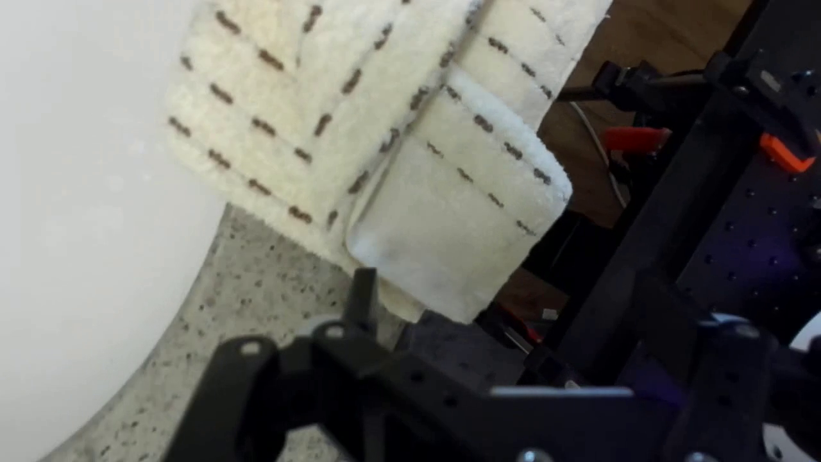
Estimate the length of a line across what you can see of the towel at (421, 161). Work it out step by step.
True size: about 15.5 cm
Edges: (182, 161), (555, 161)
Size in the image = 555 - 182 = 373 px
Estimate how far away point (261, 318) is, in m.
0.214
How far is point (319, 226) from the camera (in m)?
0.193
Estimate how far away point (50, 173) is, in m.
0.187
